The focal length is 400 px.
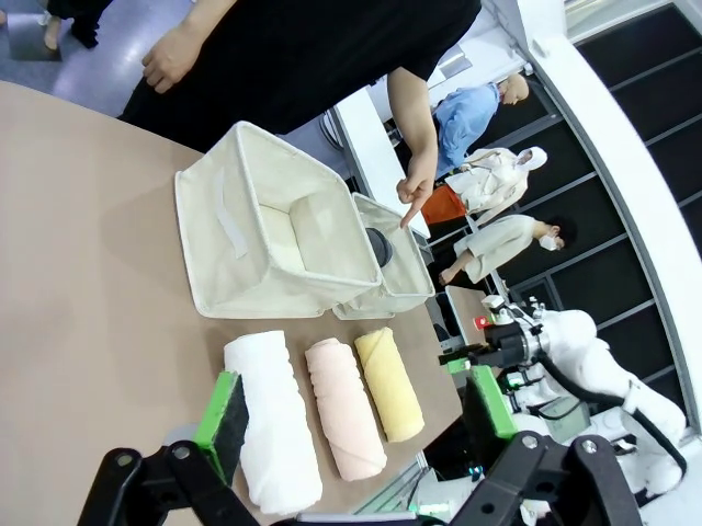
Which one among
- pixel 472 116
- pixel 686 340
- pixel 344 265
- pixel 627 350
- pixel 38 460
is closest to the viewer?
pixel 38 460

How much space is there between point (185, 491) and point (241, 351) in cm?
35.9

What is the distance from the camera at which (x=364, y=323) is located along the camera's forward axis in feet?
2.69

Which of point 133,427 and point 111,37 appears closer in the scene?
point 133,427

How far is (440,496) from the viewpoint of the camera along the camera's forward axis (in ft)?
3.01

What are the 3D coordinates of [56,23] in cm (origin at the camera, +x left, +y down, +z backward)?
(126.4, -106.0, -112.7)

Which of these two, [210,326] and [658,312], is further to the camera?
[658,312]

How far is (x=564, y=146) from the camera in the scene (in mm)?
3515

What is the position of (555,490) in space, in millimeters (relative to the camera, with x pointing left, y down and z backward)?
(-56, 60, -87)

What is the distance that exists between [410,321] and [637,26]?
441.4 cm

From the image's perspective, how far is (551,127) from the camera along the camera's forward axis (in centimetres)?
358.6

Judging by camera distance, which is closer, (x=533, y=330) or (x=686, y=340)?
(x=533, y=330)

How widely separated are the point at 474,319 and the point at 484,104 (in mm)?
1249

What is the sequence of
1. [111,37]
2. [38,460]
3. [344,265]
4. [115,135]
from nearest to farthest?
[38,460], [115,135], [344,265], [111,37]

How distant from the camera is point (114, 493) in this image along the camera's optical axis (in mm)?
73

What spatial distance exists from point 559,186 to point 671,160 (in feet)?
4.06

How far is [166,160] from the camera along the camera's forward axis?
515mm

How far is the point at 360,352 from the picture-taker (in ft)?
2.40

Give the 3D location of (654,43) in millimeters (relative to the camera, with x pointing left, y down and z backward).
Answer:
(-3204, -2384, -2787)

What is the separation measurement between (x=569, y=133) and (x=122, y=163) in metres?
4.15

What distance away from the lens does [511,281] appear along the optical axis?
3.83 meters

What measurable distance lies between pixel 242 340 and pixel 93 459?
21.3 cm

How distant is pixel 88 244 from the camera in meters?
0.36
